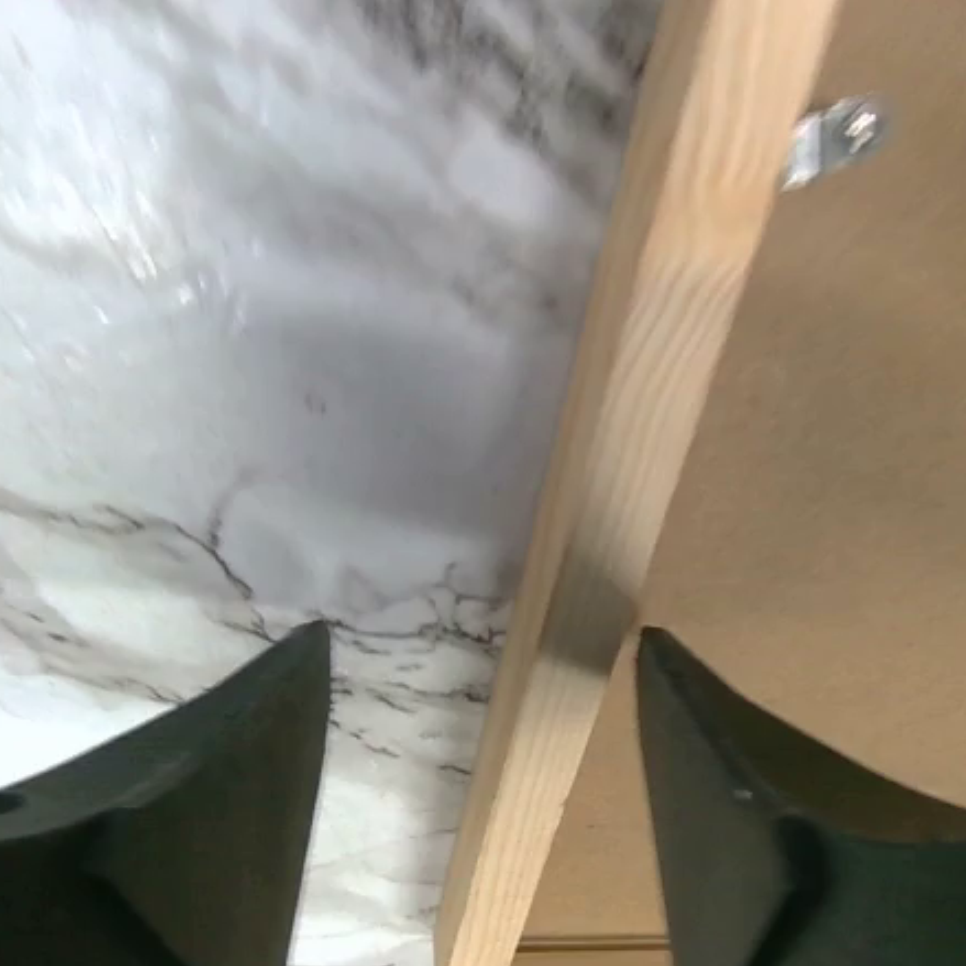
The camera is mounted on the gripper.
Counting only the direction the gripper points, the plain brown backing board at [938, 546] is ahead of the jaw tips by 0.020 m.
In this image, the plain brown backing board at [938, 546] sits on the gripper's right.
